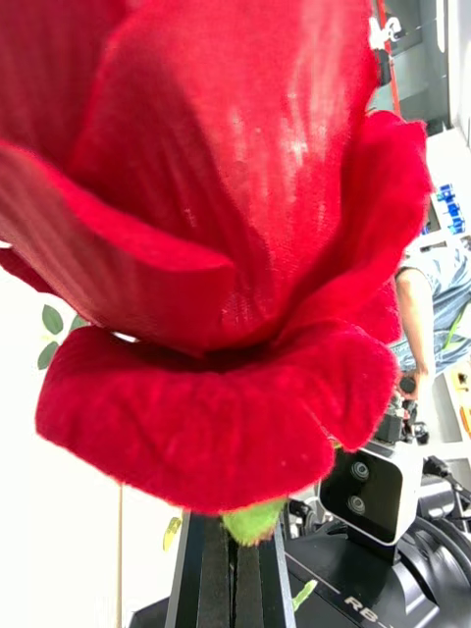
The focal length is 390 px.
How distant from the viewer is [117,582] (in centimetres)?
52.1

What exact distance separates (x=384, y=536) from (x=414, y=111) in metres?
7.288

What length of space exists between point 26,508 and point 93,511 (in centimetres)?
10.4

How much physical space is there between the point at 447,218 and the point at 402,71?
7.942 ft

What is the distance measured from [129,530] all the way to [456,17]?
651.2 cm

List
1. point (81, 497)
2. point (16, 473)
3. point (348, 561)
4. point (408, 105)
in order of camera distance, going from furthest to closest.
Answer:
point (408, 105) → point (81, 497) → point (16, 473) → point (348, 561)

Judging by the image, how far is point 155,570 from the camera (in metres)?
0.580

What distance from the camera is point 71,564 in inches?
18.64

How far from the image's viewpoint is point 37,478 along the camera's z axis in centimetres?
46.3

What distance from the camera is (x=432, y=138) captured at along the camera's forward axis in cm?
585.0

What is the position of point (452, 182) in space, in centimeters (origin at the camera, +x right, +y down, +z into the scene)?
(314.3, -189.7, 546.2)

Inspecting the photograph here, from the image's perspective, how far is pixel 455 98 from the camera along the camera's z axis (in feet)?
17.087

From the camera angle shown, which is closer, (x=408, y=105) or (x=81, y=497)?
(x=81, y=497)

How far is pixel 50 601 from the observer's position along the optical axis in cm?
44.1

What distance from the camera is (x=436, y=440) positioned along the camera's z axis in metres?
4.912

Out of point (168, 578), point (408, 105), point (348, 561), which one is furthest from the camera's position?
point (408, 105)

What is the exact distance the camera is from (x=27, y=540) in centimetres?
43.5

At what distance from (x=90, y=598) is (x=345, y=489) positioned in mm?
448

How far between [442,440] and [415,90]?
516.5cm

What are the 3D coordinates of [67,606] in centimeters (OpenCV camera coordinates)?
(-19.9, 35.2, 45.7)

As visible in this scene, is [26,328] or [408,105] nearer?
[26,328]

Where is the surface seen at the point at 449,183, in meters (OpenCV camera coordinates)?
(3.111, -1.889, 5.481)
